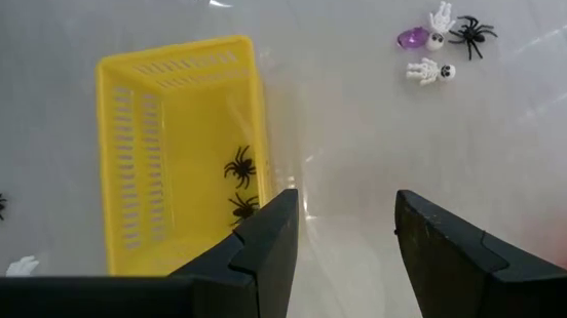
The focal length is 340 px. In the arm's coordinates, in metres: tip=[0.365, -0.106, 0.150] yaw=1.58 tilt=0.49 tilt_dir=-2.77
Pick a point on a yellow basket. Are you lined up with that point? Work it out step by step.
Yellow basket: at (178, 154)
Where the gripper would land: (374, 195)
Error right in the picture ≈ -0.160 m
Error up in the picture ≈ 0.032 m
Picture right, in the arm's axes = (cos(yaw), sin(yaw)) = (cos(1.58), sin(1.58)) = (-0.009, 1.000)
Picture up, in the arm's axes = (-sin(yaw), cos(yaw)) = (-1.000, -0.009)
Move = error right × picture right + error up × picture up = -0.160 × (-0.009, 1.000) + 0.032 × (-1.000, -0.009) = (-0.031, -0.160) m
New position = tip + move = (0.365, -0.106) + (-0.031, -0.160) = (0.334, -0.266) m
Distance to move = √((-0.031)² + (-0.160)²) = 0.163 m
Lined up (within 0.02 m)? 0.163 ≥ 0.02, so no
